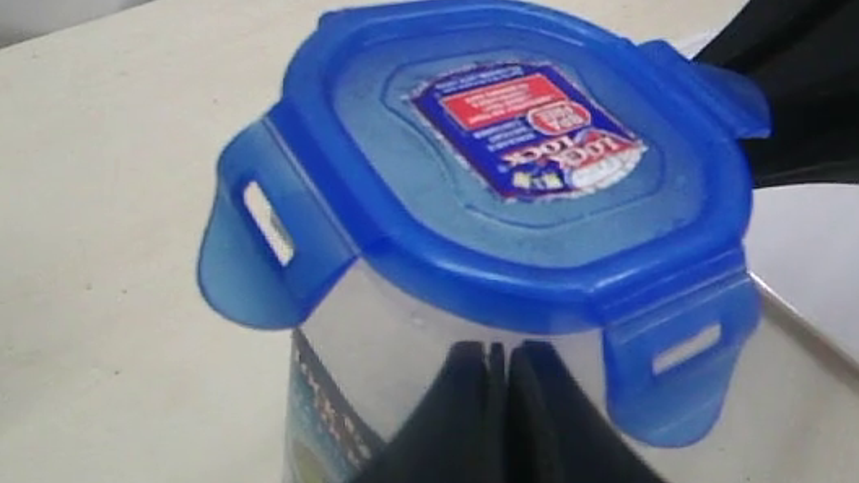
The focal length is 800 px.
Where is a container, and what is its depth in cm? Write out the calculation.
Position in the image: (487, 169)
Edges: (198, 277), (751, 190)
Size in pixels = √((751 − 198)² + (277 − 190)²) = 560 px
Real size ≈ 9.6 cm
Depth = focal length × real size / size in pixels = 800 × 9.6 / 560 = 13.7 cm
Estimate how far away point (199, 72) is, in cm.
41.6
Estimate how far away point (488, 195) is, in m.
0.13
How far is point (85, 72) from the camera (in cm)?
39.7
